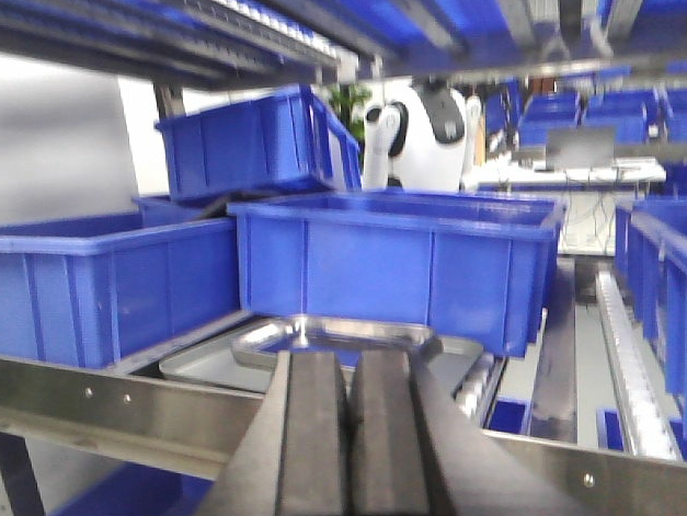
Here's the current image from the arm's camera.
From this vantage point, how far off is point x=591, y=46? Use a full sentence.
Answer:
Judging by eye, point x=591, y=46 is 110.4 centimetres from the camera.
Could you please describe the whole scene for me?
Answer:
Blue plastic bins sit on a metal rack, with shiny metal trays in front of the middle bin. The dark tips of a gripper reach in from the bottom edge, and a white and black robot-like figure stands in the background. More shelves with blue bins can be seen behind on the right.
How far back from point x=38, y=277 is point x=290, y=71 along the optical axis? Use a full sentence.
Answer:
The depth of point x=290, y=71 exceeds that of point x=38, y=277 by 70.1 centimetres.
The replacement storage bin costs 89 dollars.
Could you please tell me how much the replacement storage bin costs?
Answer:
It costs 89 dollars.
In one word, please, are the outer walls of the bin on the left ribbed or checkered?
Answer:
Ribbed
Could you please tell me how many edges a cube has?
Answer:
Twelve edges
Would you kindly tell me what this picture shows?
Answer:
It shows a gripper in front of a metal rack holding blue plastic bins and silvery metal trays.
Which lies at a shorter distance from the camera: point x=111, y=469 or point x=321, y=445? Use a full sentence.
Answer:
The nearer to the camera, of point x=111, y=469 and point x=321, y=445, is point x=321, y=445.
ok so the shiny tray located at x=335, y=334 and the grey tray located at x=205, y=370, which one is further away from the camera in this shot
Use a full sentence.
Answer:
When the shiny tray located at x=335, y=334 and the grey tray located at x=205, y=370 are compared by camera distance, the farther is the shiny tray.
